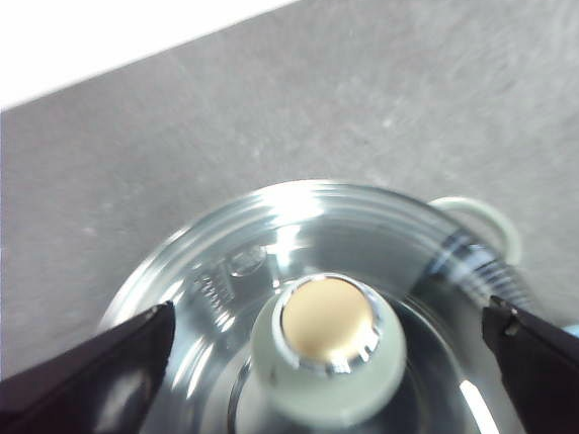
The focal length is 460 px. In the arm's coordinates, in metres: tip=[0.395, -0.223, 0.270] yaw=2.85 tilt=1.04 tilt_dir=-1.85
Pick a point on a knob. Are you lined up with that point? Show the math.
Knob: at (328, 347)
Where the gripper would land if it went straight down: (334, 402)
Gap right in the picture ~ -0.002 m
Gap up in the picture ~ 0.014 m
Picture right, in the arm's axes = (cos(yaw), sin(yaw)) = (cos(2.85), sin(2.85)) = (-0.958, 0.287)
Picture up, in the arm's axes = (-sin(yaw), cos(yaw)) = (-0.287, -0.958)
Move = gap right * picture right + gap up * picture up = -0.002 * (-0.958, 0.287) + 0.014 * (-0.287, -0.958) = (-0.002, -0.014) m
Target = tip + move = (0.395, -0.223) + (-0.002, -0.014) = (0.393, -0.237) m
Length of the move = sqrt((-0.002)**2 + (-0.014)**2) = 0.014 m
Lined up (within 0.02 m)? 0.014 < 0.02, so yes
